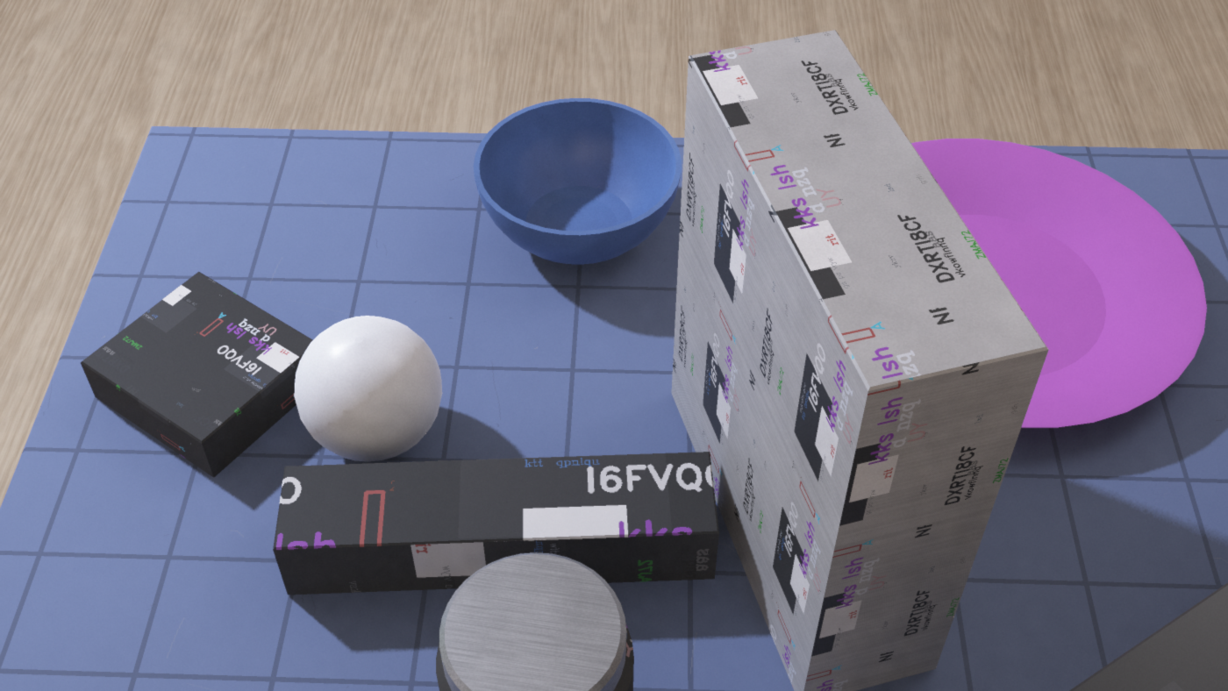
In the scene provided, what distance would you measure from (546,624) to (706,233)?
0.172 meters

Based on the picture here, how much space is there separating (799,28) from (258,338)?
5.643ft

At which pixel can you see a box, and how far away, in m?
(839, 359), 0.436 m

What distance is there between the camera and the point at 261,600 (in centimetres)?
60.1

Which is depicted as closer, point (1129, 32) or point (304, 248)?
point (304, 248)

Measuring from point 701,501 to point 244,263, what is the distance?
29.7 cm

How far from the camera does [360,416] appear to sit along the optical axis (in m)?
0.606

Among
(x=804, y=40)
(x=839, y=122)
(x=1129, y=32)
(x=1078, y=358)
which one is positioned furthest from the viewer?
(x=1129, y=32)

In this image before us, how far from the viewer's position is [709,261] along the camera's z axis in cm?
56.1

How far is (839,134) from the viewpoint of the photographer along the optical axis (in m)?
0.497

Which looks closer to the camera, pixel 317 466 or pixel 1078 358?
pixel 317 466

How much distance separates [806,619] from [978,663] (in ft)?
0.317

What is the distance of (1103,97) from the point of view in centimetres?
212.3

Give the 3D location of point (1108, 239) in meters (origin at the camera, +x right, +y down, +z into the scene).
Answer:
(0.262, -0.056, 0.737)

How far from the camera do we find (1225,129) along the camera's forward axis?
207.3 centimetres

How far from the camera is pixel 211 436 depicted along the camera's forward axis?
62.8cm

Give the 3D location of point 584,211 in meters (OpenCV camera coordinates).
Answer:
(-0.016, -0.073, 0.760)

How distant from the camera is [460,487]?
0.596 meters
